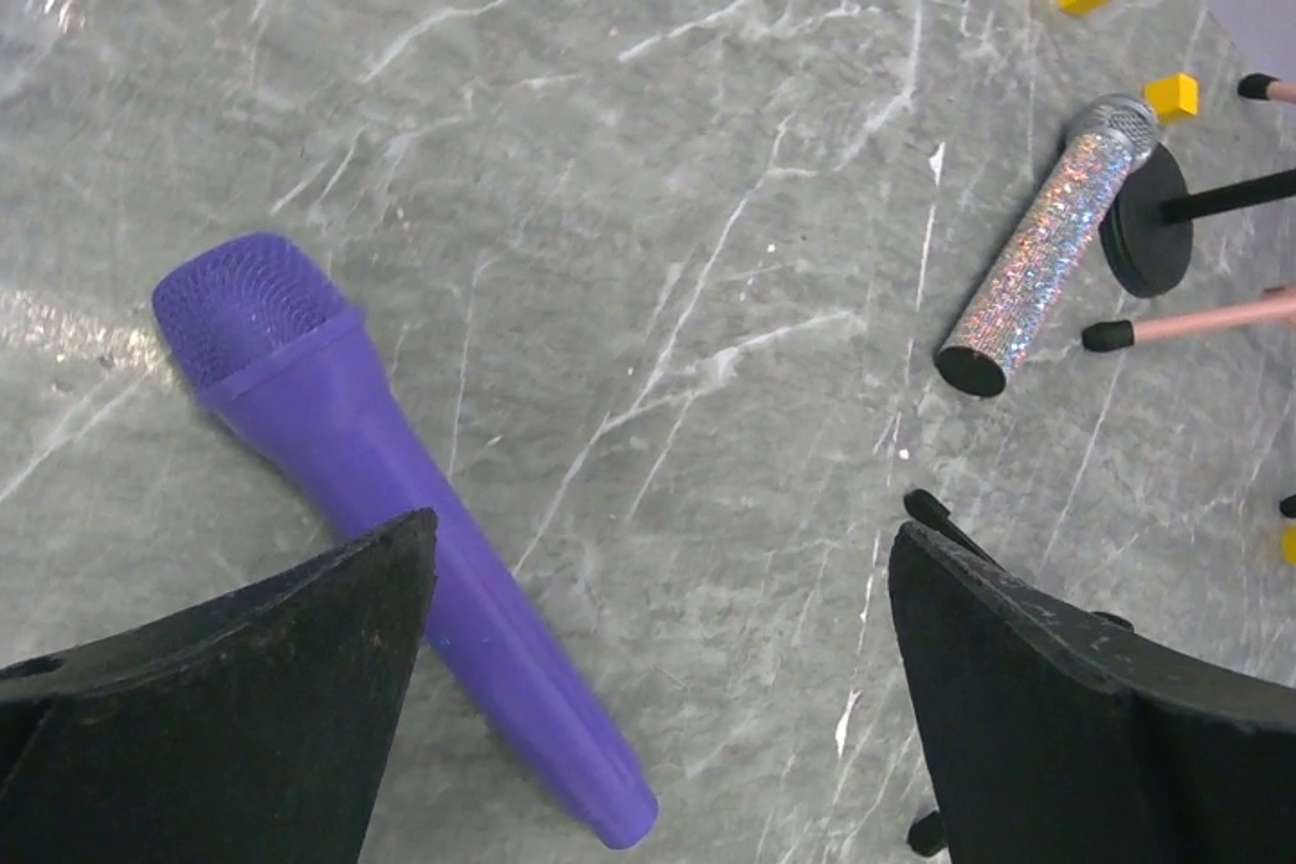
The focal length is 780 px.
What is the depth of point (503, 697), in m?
0.25
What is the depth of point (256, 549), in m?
0.23
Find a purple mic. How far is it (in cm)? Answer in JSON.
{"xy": [348, 450], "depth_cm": 21.6}
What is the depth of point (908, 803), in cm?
39.6
